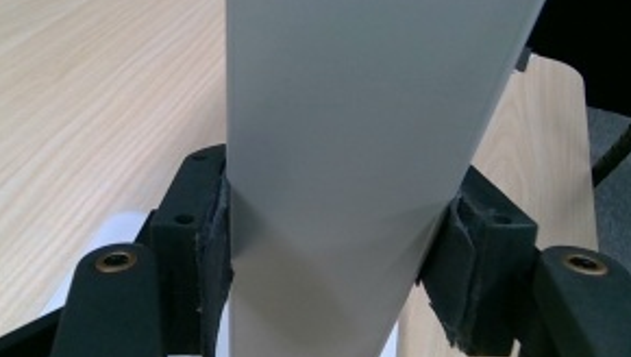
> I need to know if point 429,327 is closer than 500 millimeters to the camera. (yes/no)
Yes
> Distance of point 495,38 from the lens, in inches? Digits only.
2.5
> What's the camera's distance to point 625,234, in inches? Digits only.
48.1
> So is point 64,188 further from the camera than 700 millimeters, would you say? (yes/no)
No
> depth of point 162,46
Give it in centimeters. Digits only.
41.4
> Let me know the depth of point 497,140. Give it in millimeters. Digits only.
369
